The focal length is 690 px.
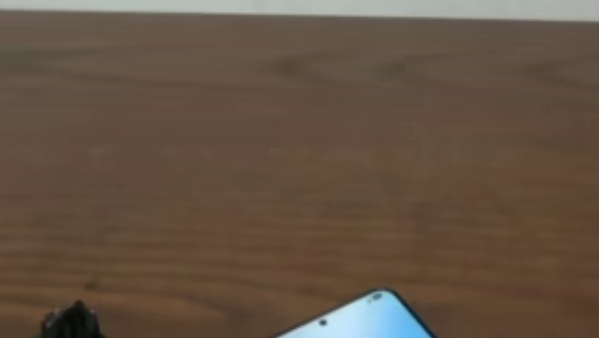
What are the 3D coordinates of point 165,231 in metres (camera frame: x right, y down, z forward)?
(-0.069, 0.032, 0.382)

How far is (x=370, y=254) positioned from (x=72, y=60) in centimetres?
30.8

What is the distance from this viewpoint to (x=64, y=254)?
0.372m

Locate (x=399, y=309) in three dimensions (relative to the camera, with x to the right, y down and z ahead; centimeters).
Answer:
(4.7, 6.4, 31.7)

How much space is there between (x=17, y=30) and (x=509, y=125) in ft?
1.332

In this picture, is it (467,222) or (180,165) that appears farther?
(180,165)

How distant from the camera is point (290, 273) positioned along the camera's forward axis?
35.1 centimetres

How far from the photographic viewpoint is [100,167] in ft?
1.418

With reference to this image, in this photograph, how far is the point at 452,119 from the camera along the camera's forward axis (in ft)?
1.520

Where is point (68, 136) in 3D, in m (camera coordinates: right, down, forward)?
(-0.143, -0.022, 0.462)

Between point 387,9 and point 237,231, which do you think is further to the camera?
point 387,9

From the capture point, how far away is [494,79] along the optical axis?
19.97 inches

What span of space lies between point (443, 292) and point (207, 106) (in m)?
0.227

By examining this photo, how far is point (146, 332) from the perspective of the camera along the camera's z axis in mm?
326

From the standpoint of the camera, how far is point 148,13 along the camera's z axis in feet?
2.030

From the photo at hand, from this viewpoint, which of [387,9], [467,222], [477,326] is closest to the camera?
[477,326]

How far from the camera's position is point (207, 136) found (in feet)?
1.497

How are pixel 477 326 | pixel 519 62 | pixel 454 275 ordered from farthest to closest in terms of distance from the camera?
pixel 519 62
pixel 454 275
pixel 477 326

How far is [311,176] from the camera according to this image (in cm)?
41.7

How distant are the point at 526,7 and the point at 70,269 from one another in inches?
17.22

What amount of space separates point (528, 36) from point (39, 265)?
417 mm

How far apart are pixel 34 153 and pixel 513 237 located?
0.291m
